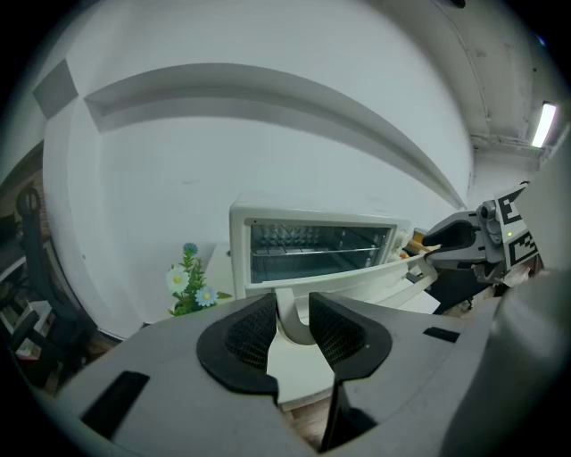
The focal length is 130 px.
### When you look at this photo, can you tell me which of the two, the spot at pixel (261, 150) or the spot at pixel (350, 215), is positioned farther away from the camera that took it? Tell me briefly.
The spot at pixel (261, 150), by depth.

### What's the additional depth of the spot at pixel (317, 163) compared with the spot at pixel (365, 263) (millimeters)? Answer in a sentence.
It's 270 mm deeper.

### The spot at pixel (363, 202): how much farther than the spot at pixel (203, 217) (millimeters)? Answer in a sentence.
I'd say 234 mm.

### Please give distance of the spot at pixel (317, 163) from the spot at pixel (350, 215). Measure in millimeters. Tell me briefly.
About 505 mm apart.

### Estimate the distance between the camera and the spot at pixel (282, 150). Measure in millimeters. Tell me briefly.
Maybe 555 mm.

